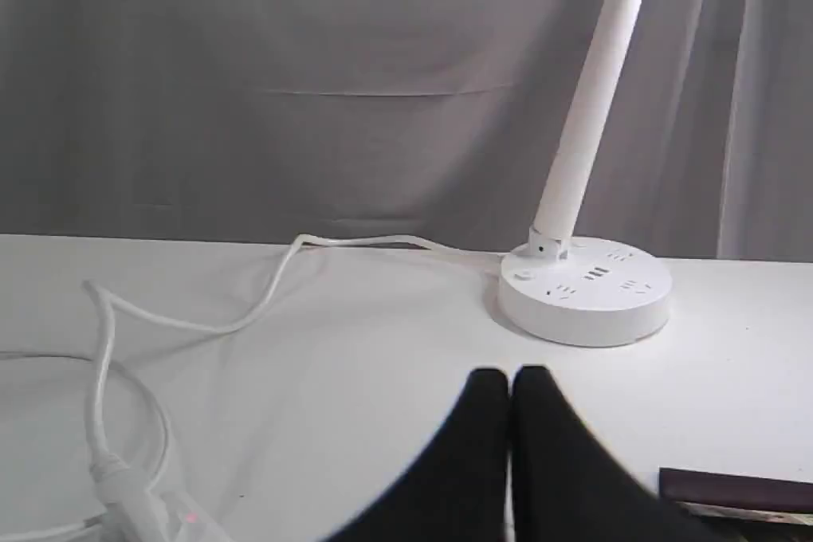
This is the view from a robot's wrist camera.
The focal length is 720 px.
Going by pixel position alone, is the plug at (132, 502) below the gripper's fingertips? yes
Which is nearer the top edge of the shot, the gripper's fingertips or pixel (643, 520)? the gripper's fingertips
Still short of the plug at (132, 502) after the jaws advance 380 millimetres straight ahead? no
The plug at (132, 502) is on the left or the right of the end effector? left
